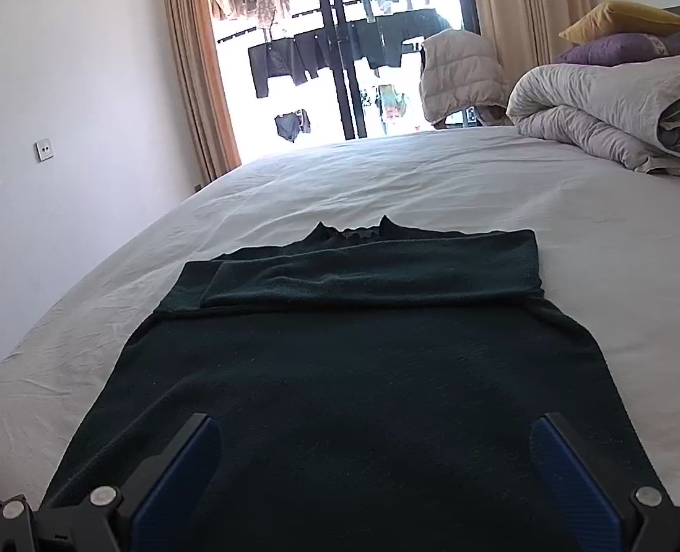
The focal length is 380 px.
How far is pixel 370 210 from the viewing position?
0.683m

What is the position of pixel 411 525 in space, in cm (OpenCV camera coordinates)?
(3.5, 12.9, 16.5)

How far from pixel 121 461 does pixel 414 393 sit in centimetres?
23.3

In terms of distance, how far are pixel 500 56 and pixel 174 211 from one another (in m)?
2.231

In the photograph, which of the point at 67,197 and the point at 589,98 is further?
the point at 67,197

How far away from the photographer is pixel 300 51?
358.8 cm

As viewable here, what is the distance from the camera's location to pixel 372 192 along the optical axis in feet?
2.607

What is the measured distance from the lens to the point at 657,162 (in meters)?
0.676

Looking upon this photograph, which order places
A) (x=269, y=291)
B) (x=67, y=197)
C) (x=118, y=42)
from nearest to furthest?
(x=269, y=291)
(x=67, y=197)
(x=118, y=42)

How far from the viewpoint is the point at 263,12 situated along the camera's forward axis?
108.30 inches

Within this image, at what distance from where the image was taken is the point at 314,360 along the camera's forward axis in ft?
1.016

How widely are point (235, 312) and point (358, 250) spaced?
0.168m

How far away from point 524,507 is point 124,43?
8.822ft

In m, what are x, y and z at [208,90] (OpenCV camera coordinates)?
(-0.963, -1.337, 2.403)

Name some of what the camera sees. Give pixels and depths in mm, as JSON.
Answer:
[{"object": "dark green sweater", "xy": [374, 371], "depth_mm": 283}, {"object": "rolled duvet", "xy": [652, 111], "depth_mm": 607}, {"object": "bed", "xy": [652, 322], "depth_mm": 271}]

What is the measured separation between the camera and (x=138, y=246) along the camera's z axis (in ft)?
2.554

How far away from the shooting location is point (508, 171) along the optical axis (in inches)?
31.20
